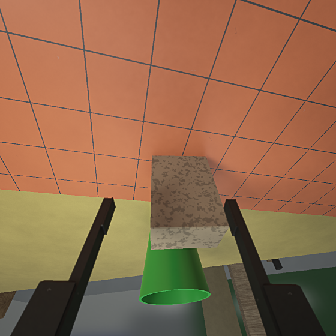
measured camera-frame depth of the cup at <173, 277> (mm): 199
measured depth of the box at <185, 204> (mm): 144
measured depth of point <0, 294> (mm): 1269
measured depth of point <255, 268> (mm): 75
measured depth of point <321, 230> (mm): 347
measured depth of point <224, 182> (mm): 227
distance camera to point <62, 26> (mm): 111
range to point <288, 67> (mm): 136
